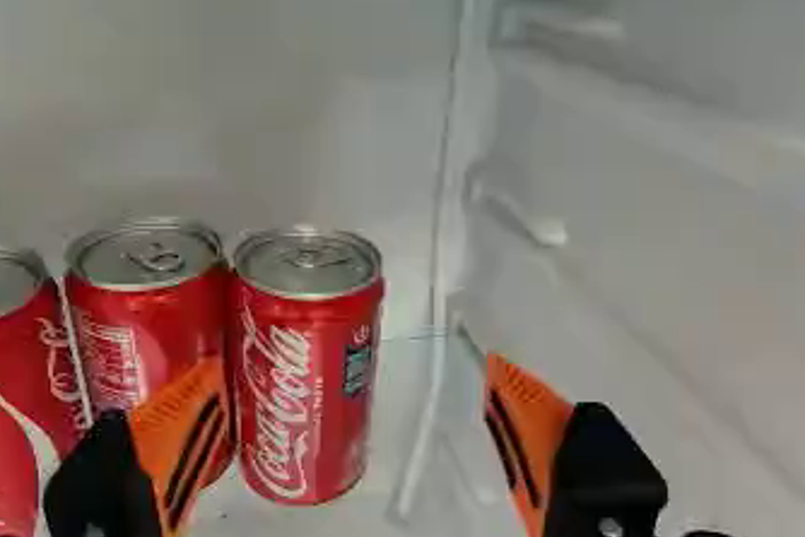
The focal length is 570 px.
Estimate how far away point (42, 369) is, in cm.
18.5
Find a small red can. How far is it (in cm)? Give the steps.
Position in the image: (148, 278)
Edges: (72, 325), (224, 298)
Apparent size = sqrt((224 - 72)^2 + (325 - 298)^2) = 154 px
Real size: about 5.2 cm
Distance = focal length * real size / apparent size = 570 * 5.2 / 154 = 19.2 cm
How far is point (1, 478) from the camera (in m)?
0.19
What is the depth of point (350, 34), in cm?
27.6
